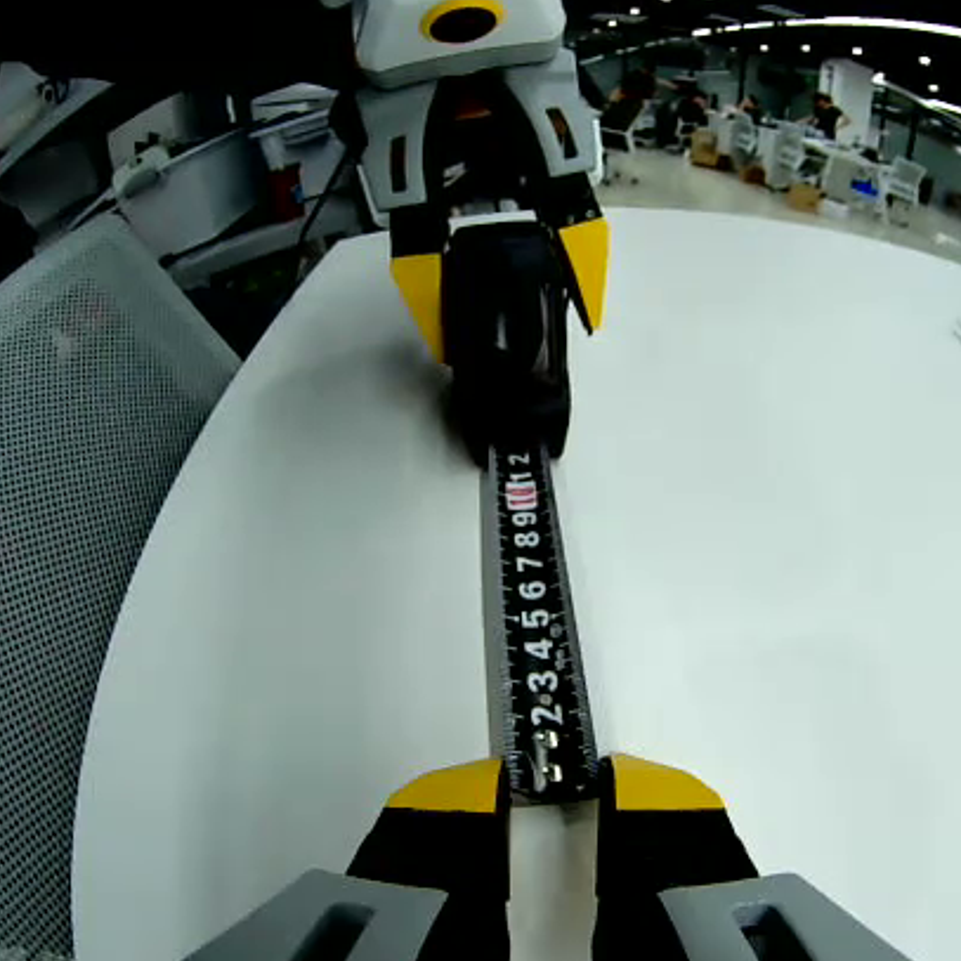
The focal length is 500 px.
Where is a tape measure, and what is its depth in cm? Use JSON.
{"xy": [546, 742], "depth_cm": 11.8}
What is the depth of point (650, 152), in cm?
414.0
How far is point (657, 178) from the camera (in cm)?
326.9
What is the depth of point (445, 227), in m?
0.181
